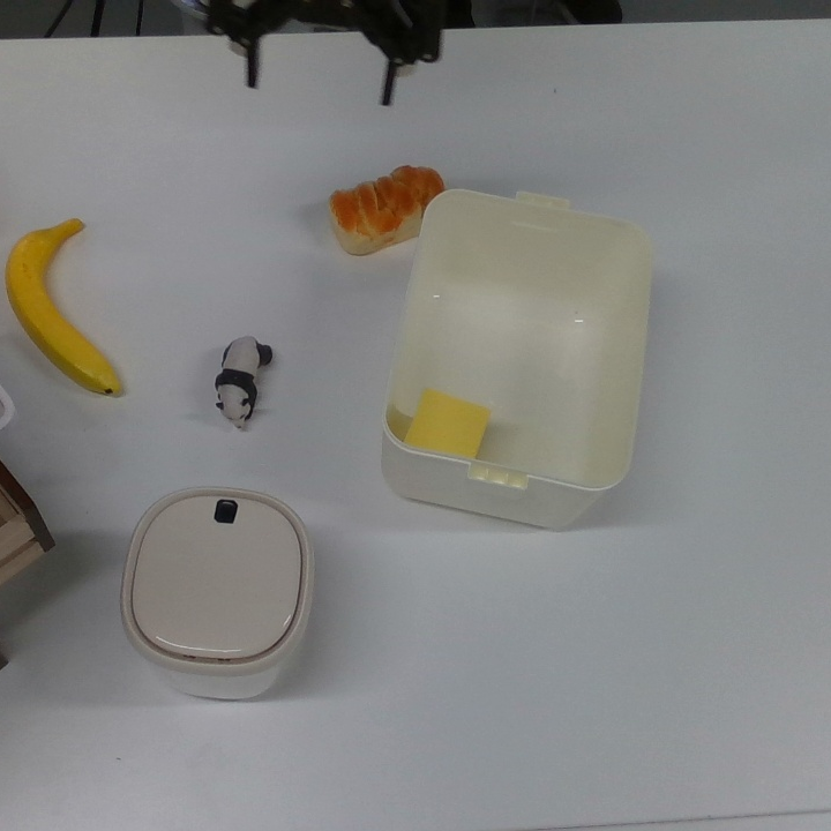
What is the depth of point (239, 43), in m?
0.667
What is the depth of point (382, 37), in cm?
64.2
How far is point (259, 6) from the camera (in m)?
0.650
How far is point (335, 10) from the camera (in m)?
0.636
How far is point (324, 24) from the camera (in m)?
0.647
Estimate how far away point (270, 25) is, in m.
0.645
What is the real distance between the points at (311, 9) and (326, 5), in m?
0.010
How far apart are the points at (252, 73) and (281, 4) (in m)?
0.069
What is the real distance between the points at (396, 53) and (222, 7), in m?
0.114
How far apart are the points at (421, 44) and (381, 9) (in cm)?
3.5
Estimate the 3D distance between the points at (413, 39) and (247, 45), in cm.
10.8
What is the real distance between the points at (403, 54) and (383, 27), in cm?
2.4
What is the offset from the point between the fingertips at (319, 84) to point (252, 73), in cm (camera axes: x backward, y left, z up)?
1.7, 4.5, 0.2
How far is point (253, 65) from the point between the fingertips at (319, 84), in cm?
4.8
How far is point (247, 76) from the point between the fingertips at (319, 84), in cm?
5.0
